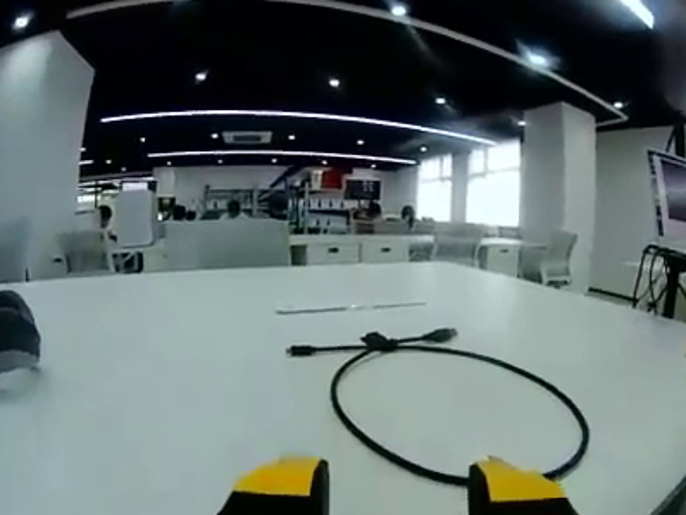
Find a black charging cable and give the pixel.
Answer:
(376, 341)

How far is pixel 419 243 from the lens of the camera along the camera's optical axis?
122.22 inches

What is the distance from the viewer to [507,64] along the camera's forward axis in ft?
11.10

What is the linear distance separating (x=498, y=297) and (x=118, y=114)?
5.79 m

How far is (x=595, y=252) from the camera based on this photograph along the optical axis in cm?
450.1

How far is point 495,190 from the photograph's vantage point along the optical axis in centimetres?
594.1

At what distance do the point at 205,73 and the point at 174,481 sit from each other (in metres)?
4.45

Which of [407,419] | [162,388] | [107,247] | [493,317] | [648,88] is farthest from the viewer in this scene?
[648,88]

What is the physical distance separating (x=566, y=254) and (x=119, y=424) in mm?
4029

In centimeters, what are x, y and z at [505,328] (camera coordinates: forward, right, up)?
(54.0, 26.3, -11.3)

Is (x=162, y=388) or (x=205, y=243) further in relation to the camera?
(x=205, y=243)

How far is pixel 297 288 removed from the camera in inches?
33.79

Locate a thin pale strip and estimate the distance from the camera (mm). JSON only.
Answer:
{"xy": [349, 307], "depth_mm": 679}

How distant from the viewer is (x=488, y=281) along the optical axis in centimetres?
97.7

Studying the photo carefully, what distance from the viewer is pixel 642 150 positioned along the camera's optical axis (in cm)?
367.0

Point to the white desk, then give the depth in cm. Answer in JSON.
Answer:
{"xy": [161, 415], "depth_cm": 27.7}

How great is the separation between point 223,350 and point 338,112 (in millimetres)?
5440

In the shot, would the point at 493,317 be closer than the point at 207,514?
No

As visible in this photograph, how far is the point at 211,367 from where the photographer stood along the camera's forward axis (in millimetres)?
391

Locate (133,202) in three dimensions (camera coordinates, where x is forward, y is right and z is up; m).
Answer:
(2.309, -1.528, 0.422)
